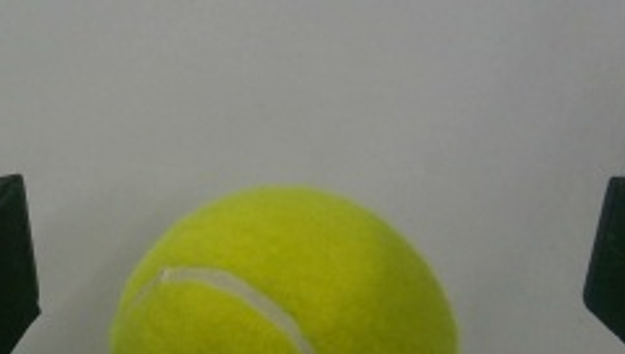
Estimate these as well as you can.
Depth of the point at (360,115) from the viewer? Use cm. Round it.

Roughly 18 cm

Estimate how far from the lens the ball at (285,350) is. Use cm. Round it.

Roughly 8 cm

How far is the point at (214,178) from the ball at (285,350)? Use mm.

Roughly 83 mm

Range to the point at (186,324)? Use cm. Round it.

Roughly 8 cm

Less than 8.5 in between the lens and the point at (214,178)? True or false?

True

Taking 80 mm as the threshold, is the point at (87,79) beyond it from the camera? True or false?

True

